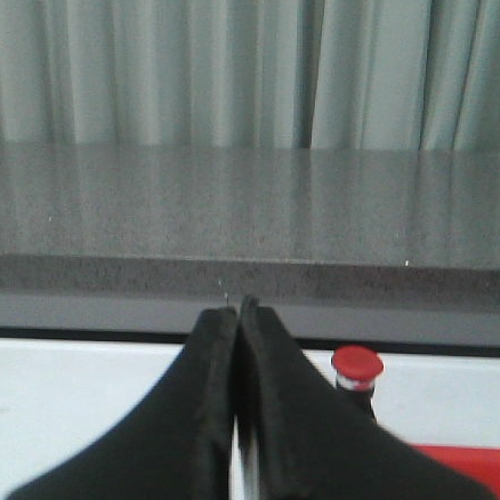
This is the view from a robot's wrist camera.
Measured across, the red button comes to 36 millimeters.
